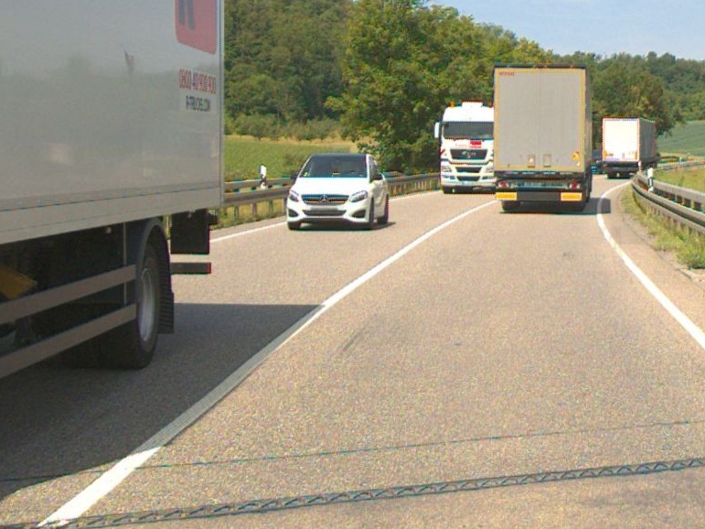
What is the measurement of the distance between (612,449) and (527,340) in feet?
15.3

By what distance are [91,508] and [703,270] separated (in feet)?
47.8

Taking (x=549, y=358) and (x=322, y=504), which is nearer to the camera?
(x=322, y=504)

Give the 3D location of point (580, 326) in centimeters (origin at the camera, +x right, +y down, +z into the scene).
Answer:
(214, 55, 1383)

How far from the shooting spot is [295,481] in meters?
7.32

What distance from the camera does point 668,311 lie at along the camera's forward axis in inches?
594

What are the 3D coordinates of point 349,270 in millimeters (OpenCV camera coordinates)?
(-28, 67, 20280)

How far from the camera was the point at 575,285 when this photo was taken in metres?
18.3

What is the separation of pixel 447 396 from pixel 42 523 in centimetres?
386

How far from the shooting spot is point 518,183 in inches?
1569

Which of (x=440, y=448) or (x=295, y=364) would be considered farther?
(x=295, y=364)

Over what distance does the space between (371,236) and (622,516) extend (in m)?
22.5

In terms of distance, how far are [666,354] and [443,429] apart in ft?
13.1

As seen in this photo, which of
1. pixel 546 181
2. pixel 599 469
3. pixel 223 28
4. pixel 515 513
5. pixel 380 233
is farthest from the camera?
pixel 546 181

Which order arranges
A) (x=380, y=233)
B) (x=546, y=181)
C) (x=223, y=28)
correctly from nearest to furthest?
(x=223, y=28) < (x=380, y=233) < (x=546, y=181)

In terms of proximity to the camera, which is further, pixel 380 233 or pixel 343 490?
pixel 380 233

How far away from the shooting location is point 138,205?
408 inches

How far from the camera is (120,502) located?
22.5 feet

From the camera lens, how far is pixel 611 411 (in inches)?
359

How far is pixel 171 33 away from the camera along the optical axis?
11.2 metres

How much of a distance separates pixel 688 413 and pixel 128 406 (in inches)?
139

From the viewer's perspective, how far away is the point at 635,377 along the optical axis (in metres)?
10.7

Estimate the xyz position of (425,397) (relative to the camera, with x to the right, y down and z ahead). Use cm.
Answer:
(49, 84, 984)
